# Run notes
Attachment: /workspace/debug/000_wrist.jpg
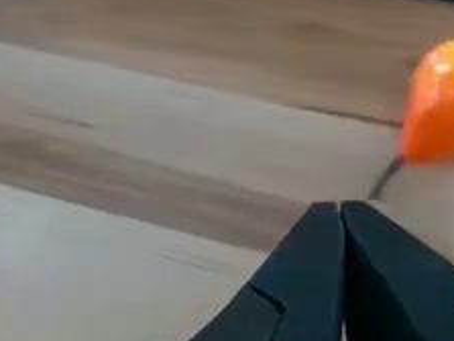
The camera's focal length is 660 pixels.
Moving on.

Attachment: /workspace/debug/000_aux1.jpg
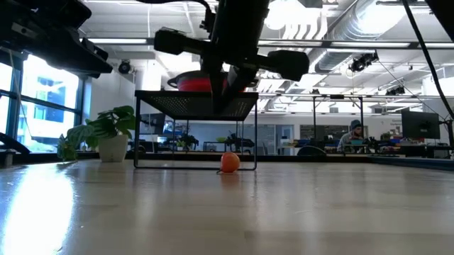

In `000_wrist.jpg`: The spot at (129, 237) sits 20.2 centimeters from the camera.
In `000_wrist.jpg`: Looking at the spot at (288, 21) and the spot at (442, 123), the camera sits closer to the spot at (442, 123).
